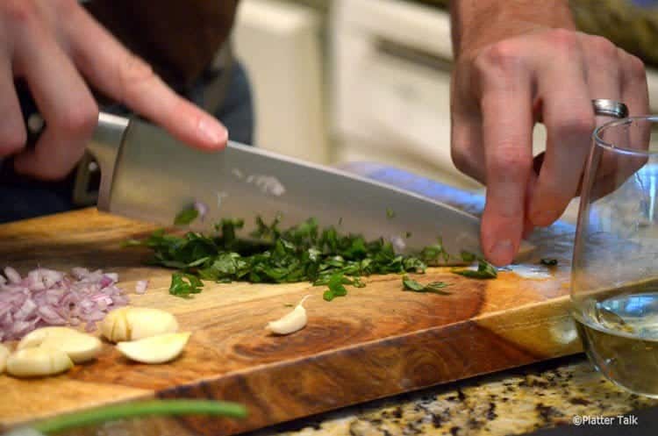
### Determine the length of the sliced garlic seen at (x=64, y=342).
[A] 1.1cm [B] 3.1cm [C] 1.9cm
[B]

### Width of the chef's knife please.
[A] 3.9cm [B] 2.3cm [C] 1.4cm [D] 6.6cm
[A]

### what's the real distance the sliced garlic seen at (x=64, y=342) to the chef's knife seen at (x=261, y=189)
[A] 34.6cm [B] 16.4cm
[B]

